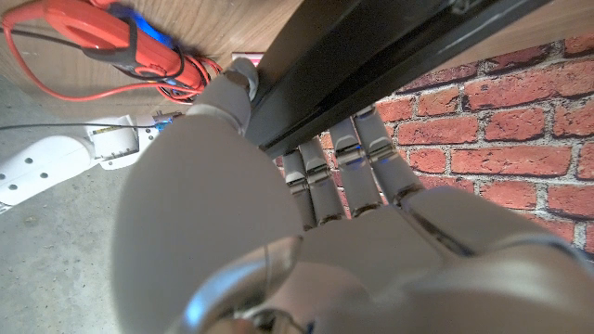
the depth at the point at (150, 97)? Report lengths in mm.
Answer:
461
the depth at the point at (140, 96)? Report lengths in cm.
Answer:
44.0
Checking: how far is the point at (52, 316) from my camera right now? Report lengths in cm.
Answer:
57.4
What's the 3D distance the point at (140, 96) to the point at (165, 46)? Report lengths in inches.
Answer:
12.4
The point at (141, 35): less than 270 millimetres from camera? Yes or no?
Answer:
yes
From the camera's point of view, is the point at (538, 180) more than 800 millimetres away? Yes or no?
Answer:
no
